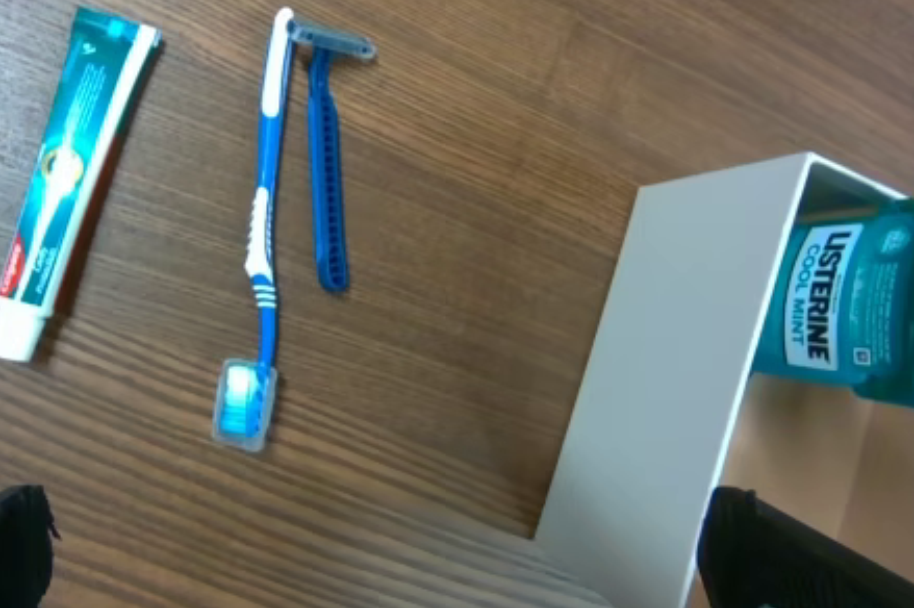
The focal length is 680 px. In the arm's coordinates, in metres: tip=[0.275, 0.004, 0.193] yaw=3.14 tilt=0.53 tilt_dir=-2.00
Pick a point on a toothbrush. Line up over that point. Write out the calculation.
Toothbrush: at (246, 390)
Spot straight below the gripper: (266, 370)
Gap right in the picture ≈ -0.008 m
Gap up in the picture ≈ -0.008 m
Picture right, in the arm's axes = (cos(yaw), sin(yaw)) = (cos(3.14), sin(3.14)) = (-1.000, 0.002)
Picture up, in the arm's axes = (-sin(yaw), cos(yaw)) = (-0.002, -1.000)
Move = gap right · picture right + gap up · picture up = -0.008 · (-1.000, 0.002) + (-0.008) · (-0.002, -1.000) = (0.008, 0.008) m
New position = tip + move = (0.275, 0.004) + (0.008, 0.008) = (0.283, 0.012) m
Distance to move = √(0.008² + 0.008²) = 0.011 m
Lined up already (within 0.02 m)? 0.011 < 0.02, so yes
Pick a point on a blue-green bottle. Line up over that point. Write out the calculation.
Blue-green bottle: at (908, 292)
Spot straight below the gripper: (266, 370)
Gap right in the picture ≈ 0.204 m
Gap up in the picture ≈ 0.034 m
Picture right, in the arm's axes = (cos(yaw), sin(yaw)) = (cos(3.14), sin(3.14)) = (-1.000, 0.002)
Picture up, in the arm's axes = (-sin(yaw), cos(yaw)) = (-0.002, -1.000)
Move = gap right · picture right + gap up · picture up = 0.204 · (-1.000, 0.002) + 0.034 · (-0.002, -1.000) = (-0.204, -0.034) m
New position = tip + move = (0.275, 0.004) + (-0.204, -0.034) = (0.071, -0.030) m
Distance to move = √((-0.204)² + (-0.034)²) = 0.207 m
Lined up already (within 0.02 m)? 0.207 ≥ 0.02, so no
